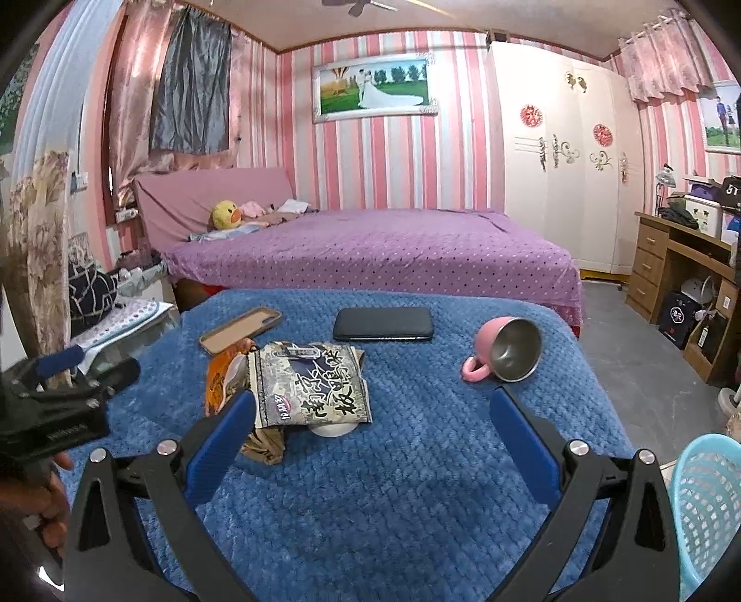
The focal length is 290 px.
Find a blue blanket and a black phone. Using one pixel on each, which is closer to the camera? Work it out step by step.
Blue blanket: at (417, 504), depth ≈ 18.6 cm
Black phone: at (356, 322), depth ≈ 44.7 cm
Depths: 18.6 < 44.7
Closer: blue blanket
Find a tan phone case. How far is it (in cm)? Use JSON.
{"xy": [258, 320], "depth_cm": 48.3}
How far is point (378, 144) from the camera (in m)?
2.622
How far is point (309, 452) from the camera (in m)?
0.241
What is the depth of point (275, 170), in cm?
271.5
